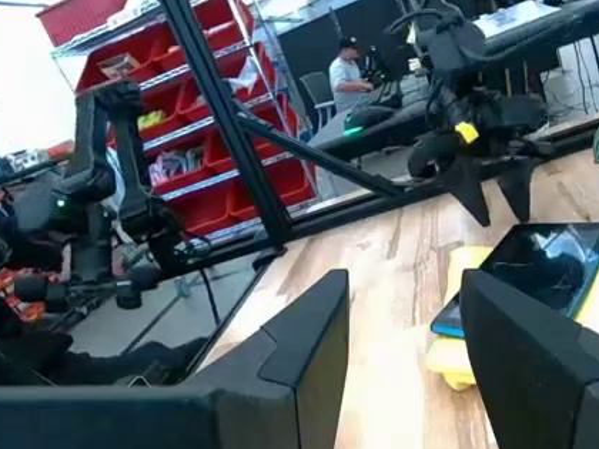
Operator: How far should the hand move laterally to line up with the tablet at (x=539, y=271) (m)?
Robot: right by 0.145 meters
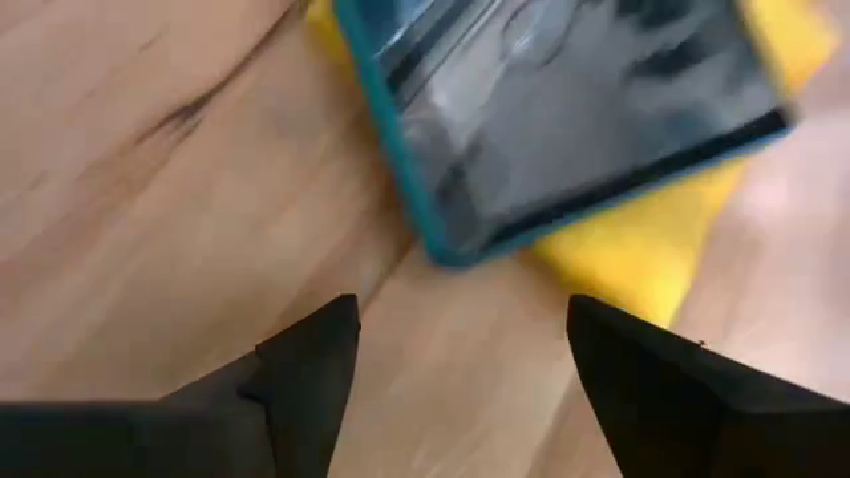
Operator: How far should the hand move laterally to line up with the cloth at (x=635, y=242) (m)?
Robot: right by 0.060 meters
